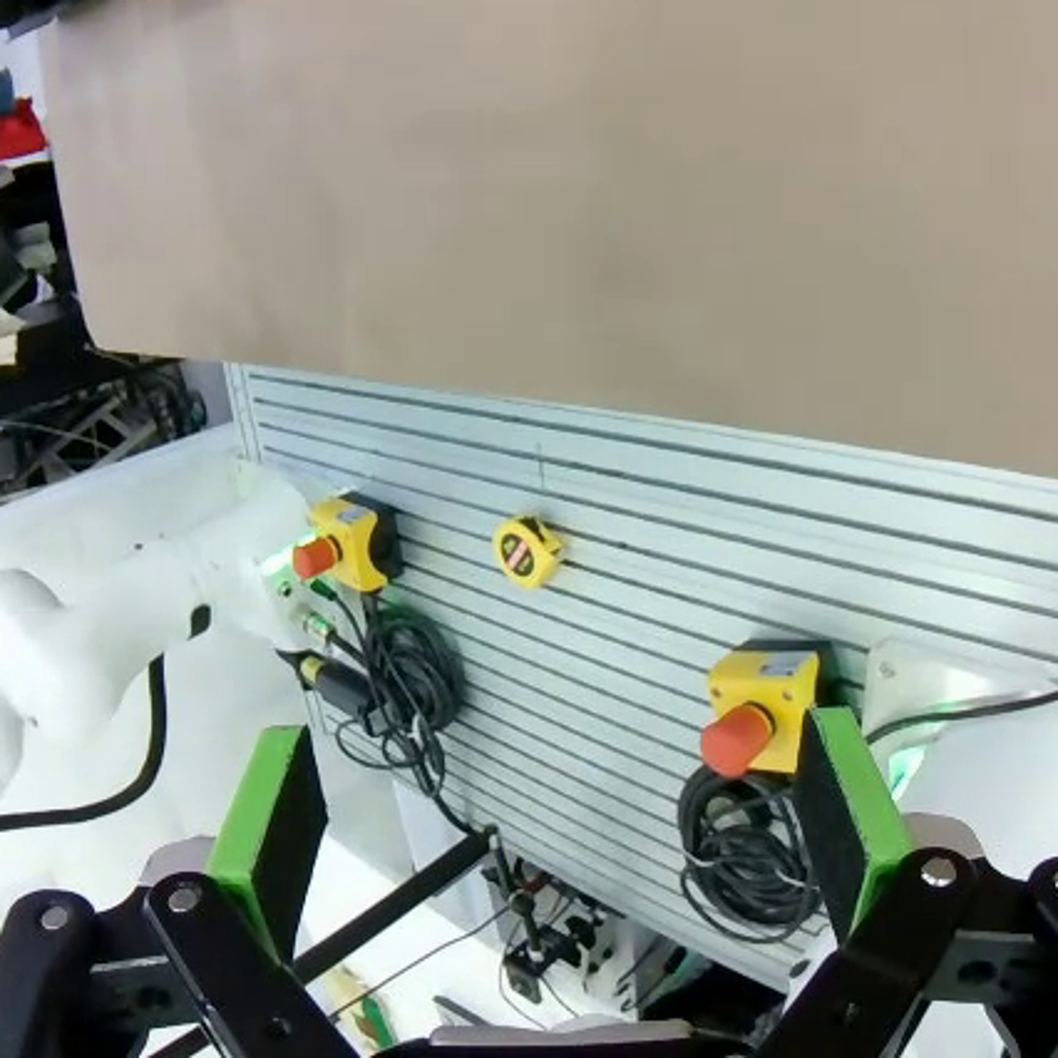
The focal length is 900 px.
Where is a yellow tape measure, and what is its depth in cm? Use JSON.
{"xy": [530, 550], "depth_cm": 75.1}
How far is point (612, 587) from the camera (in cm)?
72.4
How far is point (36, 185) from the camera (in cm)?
163.2
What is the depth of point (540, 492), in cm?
74.6
